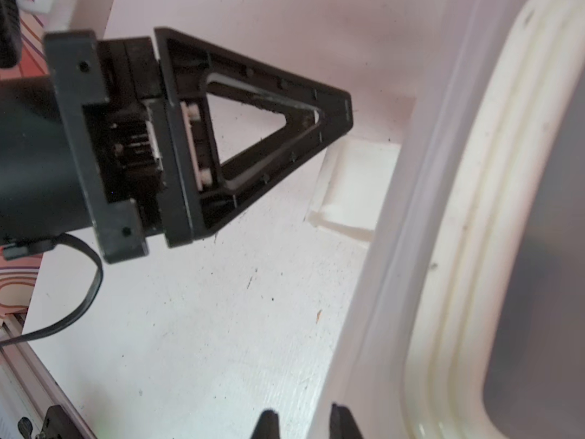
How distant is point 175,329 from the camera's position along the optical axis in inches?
13.41

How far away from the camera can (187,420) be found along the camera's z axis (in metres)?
0.314

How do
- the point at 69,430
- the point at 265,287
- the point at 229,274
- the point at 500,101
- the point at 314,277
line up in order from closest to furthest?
the point at 500,101 < the point at 314,277 < the point at 265,287 < the point at 229,274 < the point at 69,430

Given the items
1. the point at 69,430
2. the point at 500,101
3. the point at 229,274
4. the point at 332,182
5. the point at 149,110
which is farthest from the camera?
the point at 69,430

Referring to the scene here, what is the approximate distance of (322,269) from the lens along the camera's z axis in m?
0.261

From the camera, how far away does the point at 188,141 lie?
12.1 centimetres

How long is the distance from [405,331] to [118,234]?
3.49 inches

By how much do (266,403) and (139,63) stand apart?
0.234 m

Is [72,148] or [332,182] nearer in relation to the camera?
[72,148]

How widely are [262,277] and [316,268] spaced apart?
0.166 ft

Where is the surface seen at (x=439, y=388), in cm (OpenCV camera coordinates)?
(3.6, 3.9, 8.9)

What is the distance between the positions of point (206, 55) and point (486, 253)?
102 millimetres

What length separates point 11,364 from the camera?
1.720ft

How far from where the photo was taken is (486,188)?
0.089m

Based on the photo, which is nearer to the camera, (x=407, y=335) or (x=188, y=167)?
(x=407, y=335)

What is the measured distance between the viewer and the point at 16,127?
0.393 feet

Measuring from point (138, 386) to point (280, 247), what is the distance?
0.207 metres

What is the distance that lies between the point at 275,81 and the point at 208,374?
0.250 m

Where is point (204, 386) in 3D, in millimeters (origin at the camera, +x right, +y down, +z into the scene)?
(-74, 132, 309)

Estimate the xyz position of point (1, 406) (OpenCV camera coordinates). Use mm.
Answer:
(-411, 248, 519)

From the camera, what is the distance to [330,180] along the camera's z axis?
0.187m

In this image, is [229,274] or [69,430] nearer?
[229,274]

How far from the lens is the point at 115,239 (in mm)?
114
